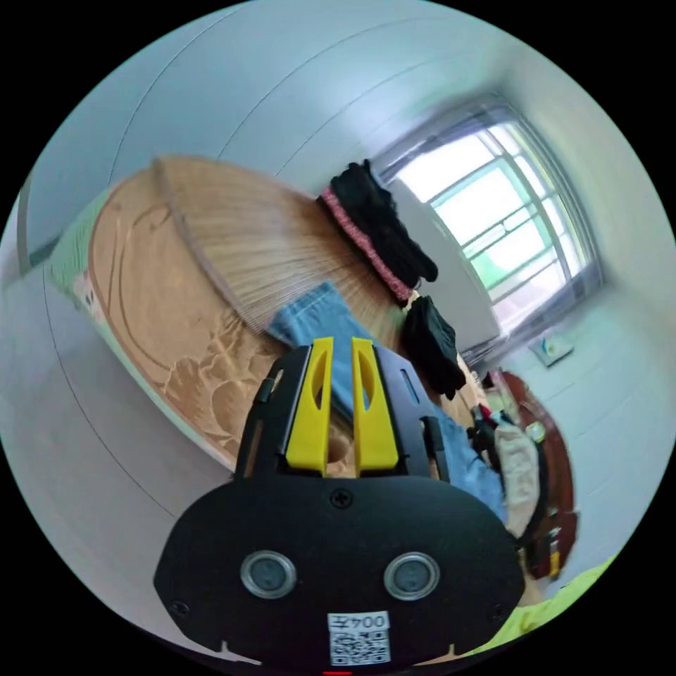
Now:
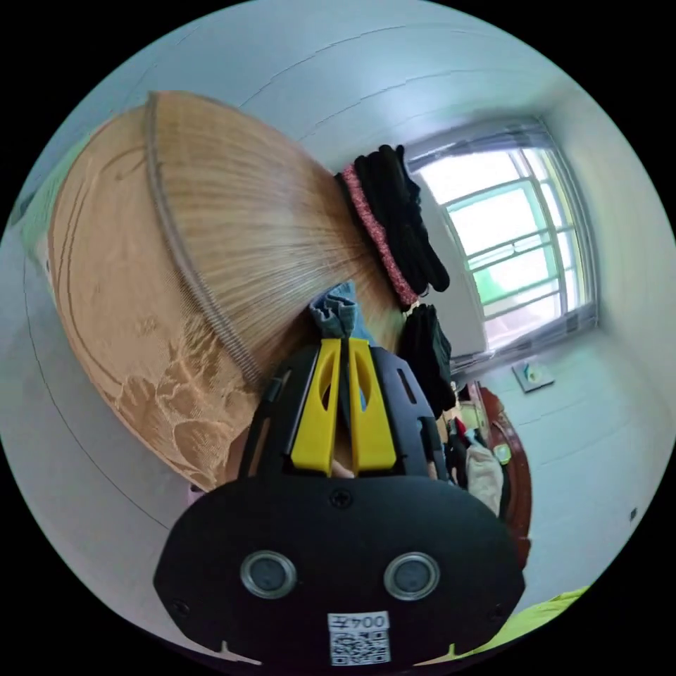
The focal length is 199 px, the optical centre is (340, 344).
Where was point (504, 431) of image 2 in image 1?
[534, 410]
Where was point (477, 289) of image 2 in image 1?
[478, 275]
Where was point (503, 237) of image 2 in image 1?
[491, 219]
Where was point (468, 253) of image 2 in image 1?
[461, 242]
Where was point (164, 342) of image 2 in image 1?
[206, 329]
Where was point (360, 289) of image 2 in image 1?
[351, 290]
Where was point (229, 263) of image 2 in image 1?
[244, 276]
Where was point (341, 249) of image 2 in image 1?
[331, 260]
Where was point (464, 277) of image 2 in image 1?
[463, 267]
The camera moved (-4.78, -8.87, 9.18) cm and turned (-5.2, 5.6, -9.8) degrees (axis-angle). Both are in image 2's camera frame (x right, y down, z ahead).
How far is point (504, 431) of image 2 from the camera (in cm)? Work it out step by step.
Same point in image 1: (534, 410)
Lens distortion: too large to triangulate
Depth by eye ≈ 196.5 cm
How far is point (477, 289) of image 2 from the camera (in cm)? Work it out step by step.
Same point in image 1: (478, 275)
Lens distortion: too large to triangulate
Depth by eye ≈ 260.1 cm
